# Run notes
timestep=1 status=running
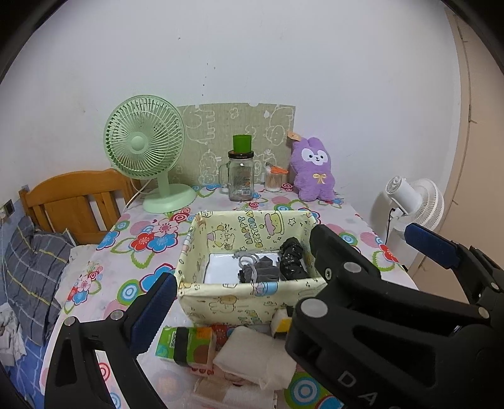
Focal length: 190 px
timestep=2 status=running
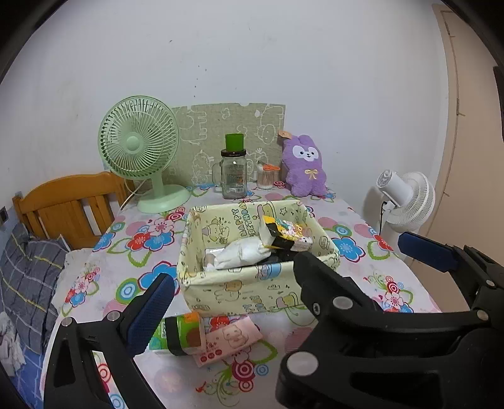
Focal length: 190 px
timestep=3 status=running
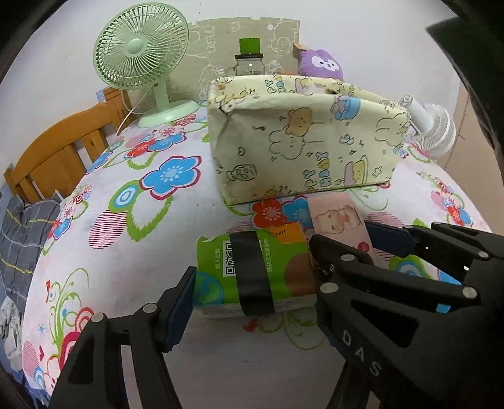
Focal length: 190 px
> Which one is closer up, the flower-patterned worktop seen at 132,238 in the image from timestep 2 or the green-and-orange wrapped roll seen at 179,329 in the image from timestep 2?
The green-and-orange wrapped roll
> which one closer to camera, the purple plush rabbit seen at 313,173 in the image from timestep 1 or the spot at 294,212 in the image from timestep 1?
The spot at 294,212 in the image from timestep 1
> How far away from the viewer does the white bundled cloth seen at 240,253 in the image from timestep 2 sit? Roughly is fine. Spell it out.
Twenty-six centimetres
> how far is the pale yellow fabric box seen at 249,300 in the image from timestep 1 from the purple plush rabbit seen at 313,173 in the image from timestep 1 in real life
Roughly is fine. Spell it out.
Forty-six centimetres
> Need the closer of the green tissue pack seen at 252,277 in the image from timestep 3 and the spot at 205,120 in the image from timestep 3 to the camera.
The green tissue pack seen at 252,277 in the image from timestep 3
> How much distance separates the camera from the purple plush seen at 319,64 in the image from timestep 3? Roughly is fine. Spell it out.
Forty centimetres
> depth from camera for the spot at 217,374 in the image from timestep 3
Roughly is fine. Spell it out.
Nine centimetres
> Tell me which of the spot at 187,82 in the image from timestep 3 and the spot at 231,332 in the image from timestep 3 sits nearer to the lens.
The spot at 231,332 in the image from timestep 3
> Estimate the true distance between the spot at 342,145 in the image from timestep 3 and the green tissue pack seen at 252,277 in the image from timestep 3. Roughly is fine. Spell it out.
Thirteen centimetres
